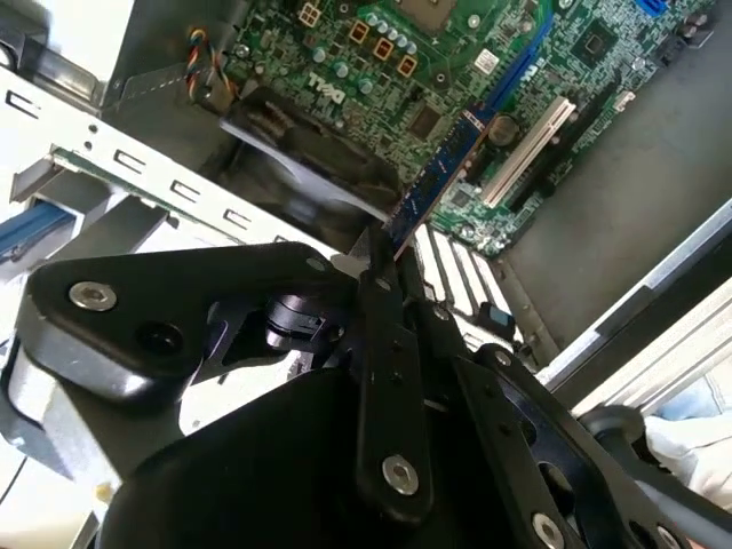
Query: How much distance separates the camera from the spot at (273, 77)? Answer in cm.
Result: The spot at (273, 77) sits about 30.1 centimeters away.
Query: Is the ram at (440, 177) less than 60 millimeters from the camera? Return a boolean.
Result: false
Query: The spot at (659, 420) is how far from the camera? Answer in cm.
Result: 85.8 centimeters, roughly.
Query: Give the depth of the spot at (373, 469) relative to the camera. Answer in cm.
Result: The camera is 6.2 centimeters from the spot at (373, 469).
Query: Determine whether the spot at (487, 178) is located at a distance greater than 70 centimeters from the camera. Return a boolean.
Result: false
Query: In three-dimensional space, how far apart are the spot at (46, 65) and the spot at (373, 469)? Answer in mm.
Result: Just about 187 millimeters.
